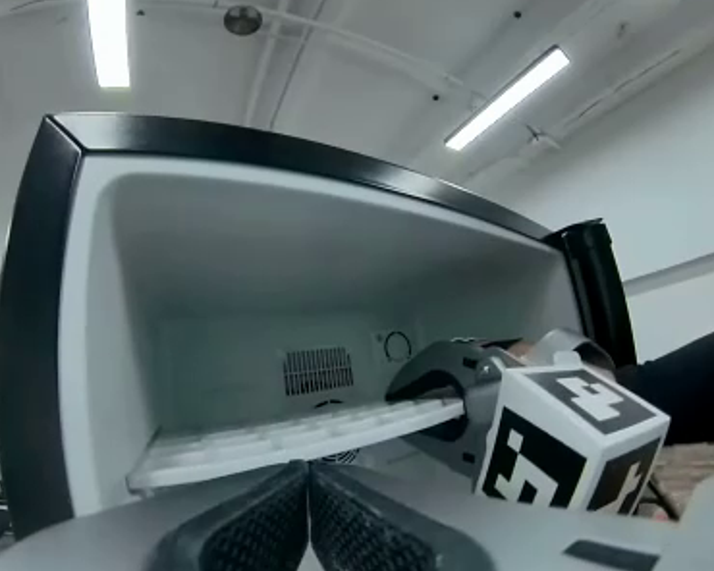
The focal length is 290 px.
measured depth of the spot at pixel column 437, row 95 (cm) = 262.0
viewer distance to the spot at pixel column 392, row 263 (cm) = 21.9
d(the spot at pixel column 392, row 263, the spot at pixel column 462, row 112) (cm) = 316.1
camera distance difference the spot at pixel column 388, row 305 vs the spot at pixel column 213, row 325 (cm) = 9.5
